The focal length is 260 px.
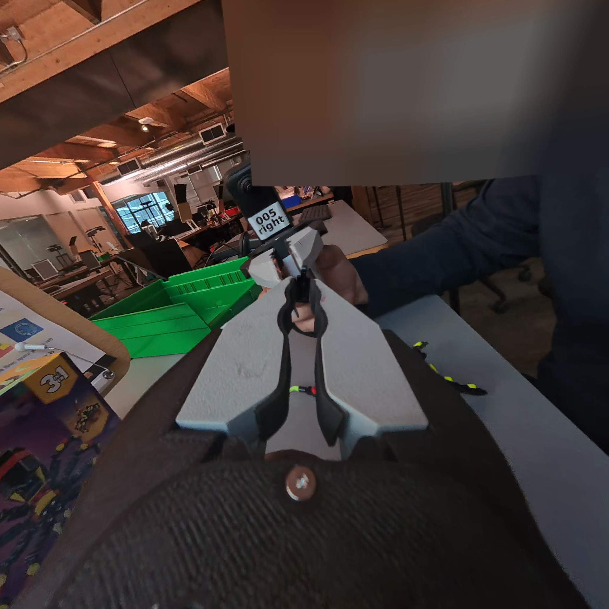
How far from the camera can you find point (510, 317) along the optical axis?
1.334 metres

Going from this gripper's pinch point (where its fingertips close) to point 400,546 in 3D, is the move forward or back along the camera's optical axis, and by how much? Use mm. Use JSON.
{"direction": "back", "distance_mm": 110}

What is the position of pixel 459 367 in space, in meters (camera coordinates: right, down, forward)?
(0.152, 0.062, 0.251)

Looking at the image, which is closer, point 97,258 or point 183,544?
point 183,544

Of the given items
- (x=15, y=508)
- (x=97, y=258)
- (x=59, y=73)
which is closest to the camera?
(x=15, y=508)

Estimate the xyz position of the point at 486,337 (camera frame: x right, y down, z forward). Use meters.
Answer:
(0.898, 0.164, 1.263)

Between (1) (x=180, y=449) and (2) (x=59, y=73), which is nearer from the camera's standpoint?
(1) (x=180, y=449)

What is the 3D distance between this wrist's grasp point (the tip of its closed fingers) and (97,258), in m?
5.682

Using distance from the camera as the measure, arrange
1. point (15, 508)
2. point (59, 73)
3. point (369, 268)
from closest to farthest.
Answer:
point (15, 508) < point (369, 268) < point (59, 73)

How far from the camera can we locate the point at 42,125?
3444 millimetres

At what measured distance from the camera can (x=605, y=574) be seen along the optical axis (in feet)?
0.395

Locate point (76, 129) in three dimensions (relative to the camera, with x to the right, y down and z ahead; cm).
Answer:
(-313.1, -240.7, 351.6)

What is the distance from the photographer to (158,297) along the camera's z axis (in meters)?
0.648

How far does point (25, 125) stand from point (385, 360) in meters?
5.580

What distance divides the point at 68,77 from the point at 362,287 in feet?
16.503

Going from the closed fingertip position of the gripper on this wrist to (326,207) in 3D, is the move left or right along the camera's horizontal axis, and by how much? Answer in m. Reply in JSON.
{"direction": "right", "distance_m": 0.114}

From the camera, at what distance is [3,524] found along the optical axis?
16.3 centimetres

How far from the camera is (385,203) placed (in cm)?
435.9

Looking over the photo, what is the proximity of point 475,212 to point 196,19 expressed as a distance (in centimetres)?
446.2

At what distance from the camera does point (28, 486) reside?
0.179m

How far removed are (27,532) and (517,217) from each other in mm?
531

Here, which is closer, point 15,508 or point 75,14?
point 15,508

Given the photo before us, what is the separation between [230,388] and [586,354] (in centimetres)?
31.6

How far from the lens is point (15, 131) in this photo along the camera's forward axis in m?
3.444

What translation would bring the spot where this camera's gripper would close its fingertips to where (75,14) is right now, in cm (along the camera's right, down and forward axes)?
(-257.7, -326.0, 272.9)

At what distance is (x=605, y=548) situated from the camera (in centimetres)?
12.7

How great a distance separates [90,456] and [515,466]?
0.332m
